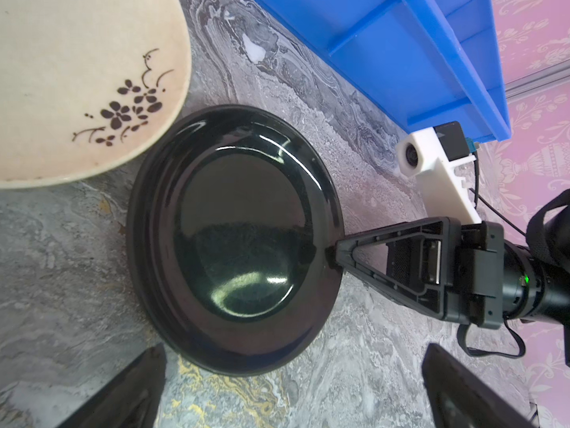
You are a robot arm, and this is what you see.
[request] How far must the arm move sideways so the gripper is aligned with the dark flower sprig at (117, 116)? (in mm)
[reply] Left by 87 mm.
[request] Ignoring left-right and up-down, how far ahead of the fingers along the tool axis is the dark flower sprig at (117, 116)? (in mm)
[reply] 73 mm.
